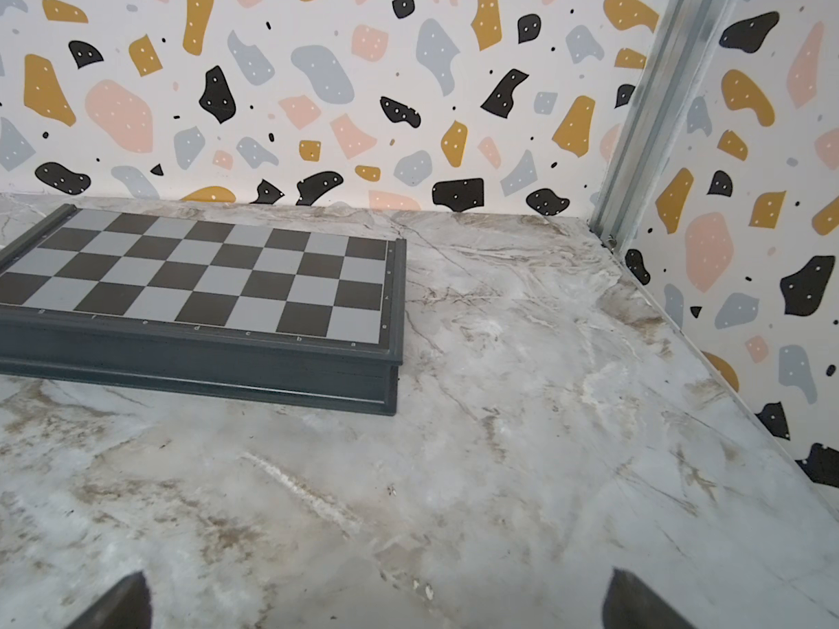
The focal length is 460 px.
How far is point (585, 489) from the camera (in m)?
0.231
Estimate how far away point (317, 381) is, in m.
0.250
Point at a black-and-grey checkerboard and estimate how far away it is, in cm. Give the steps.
Pixel: (166, 270)
Edges: (20, 255), (389, 293)
Span in pixels = √((389 − 20)² + (293 − 255)²) = 371 px
Actual span ≈ 22.5 cm
Depth = focal length × actual span / span in pixels = 460 × 22.5 / 371 = 27.9 cm
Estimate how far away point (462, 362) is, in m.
0.294
